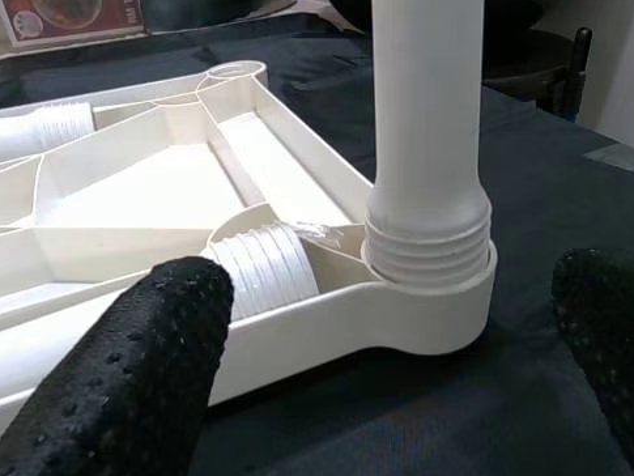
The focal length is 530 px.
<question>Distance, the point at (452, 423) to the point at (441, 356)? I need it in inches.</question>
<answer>roughly 1.1 in</answer>
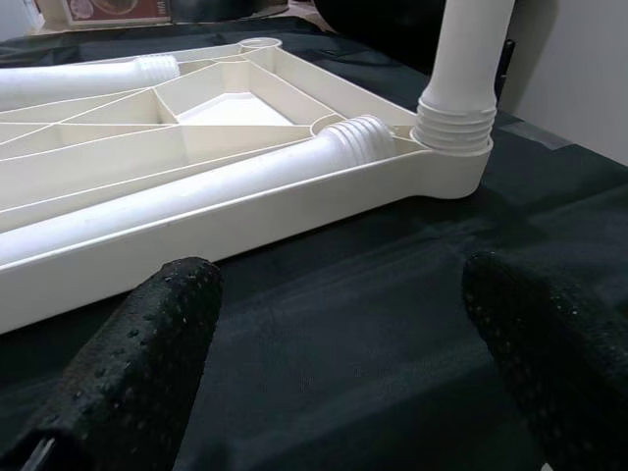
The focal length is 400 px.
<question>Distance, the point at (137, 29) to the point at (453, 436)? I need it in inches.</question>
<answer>roughly 29.2 in</answer>
